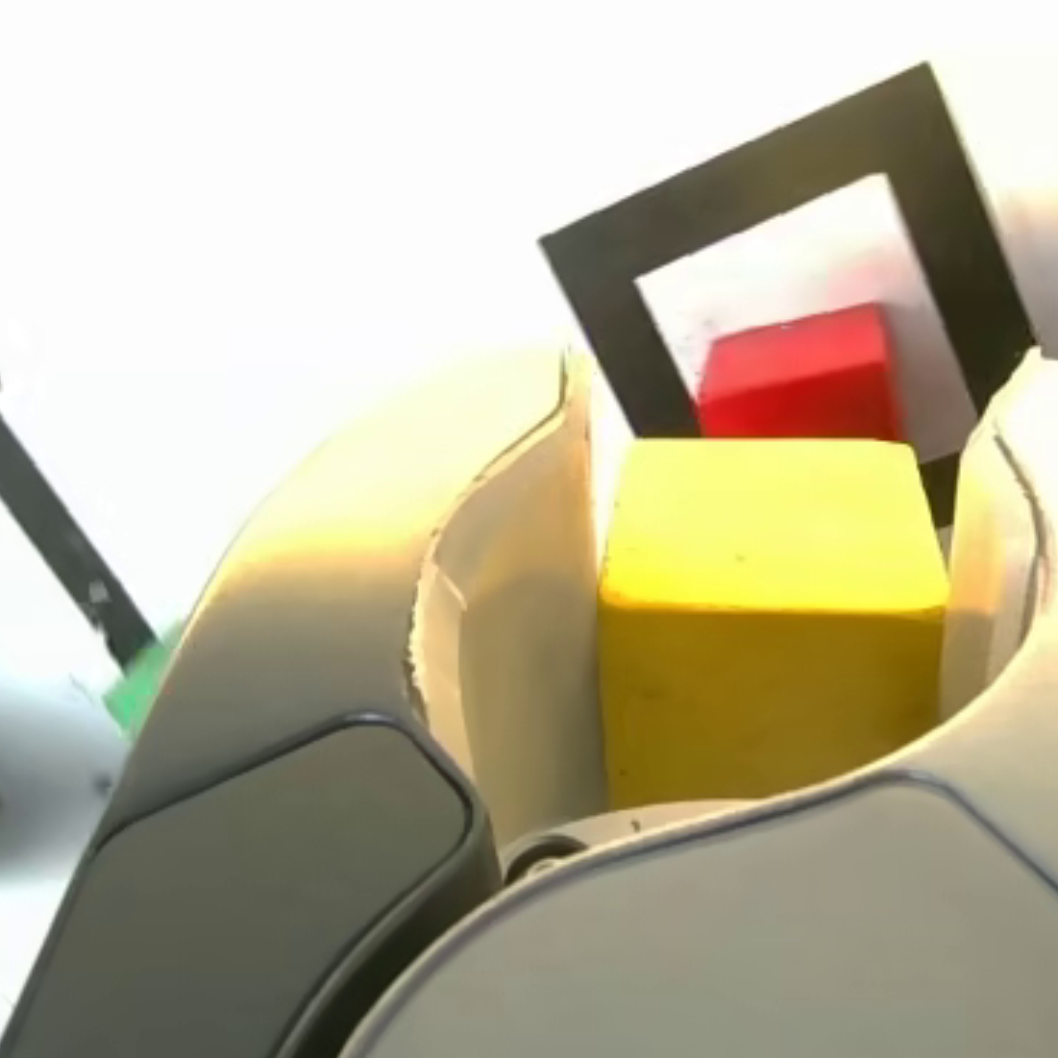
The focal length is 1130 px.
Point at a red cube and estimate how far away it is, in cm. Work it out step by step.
Location: (817, 379)
Edges: (704, 371), (895, 371)
Size in the image = 895 - 704 = 191 px
True size ~ 4.2 cm
Distance from the camera = focal length * true size / size in the image = 1130 * 4.2 / 191 = 24.8 cm
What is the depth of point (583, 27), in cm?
24.9
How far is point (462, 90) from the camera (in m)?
0.261
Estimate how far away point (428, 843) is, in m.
0.067
